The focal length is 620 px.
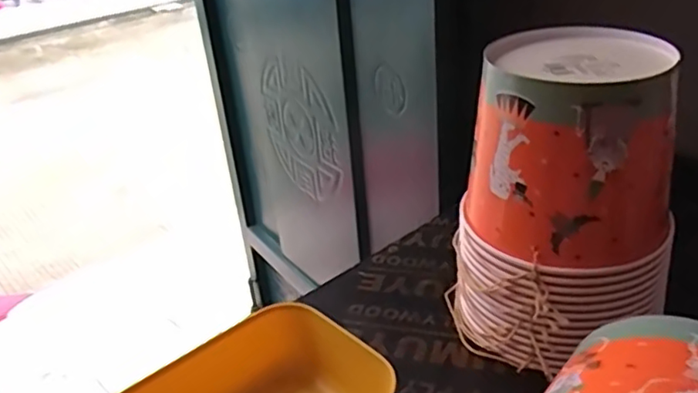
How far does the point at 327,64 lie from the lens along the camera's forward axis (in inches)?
34.36

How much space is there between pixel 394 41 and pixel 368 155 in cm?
18.8

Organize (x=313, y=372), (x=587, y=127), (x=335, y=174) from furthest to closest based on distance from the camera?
(x=335, y=174), (x=313, y=372), (x=587, y=127)

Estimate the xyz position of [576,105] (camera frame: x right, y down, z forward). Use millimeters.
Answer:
(146, -58, 395)

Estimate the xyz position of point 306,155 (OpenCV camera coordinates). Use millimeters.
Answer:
(-71, -70, 1045)

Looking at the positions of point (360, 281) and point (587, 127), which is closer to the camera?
point (587, 127)

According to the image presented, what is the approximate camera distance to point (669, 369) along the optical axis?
0.292 metres

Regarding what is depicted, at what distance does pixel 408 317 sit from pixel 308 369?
11.4 centimetres

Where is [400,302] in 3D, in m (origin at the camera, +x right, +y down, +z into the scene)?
(0.048, 0.099, 0.580)

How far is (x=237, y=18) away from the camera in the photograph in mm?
1245

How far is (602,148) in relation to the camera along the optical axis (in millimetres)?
404

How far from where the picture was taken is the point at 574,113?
397mm

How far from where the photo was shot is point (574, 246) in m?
0.433

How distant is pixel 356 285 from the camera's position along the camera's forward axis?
1.994ft

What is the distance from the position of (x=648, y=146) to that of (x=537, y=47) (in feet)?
0.388

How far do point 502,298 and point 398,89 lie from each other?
1.296 feet

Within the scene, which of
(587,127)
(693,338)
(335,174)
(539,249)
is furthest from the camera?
(335,174)

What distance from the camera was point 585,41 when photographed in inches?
19.01

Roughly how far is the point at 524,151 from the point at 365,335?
0.217 meters

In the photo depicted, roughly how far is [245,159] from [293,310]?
37.01 inches

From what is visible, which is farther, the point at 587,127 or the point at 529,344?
the point at 529,344

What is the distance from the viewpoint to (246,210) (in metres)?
1.416
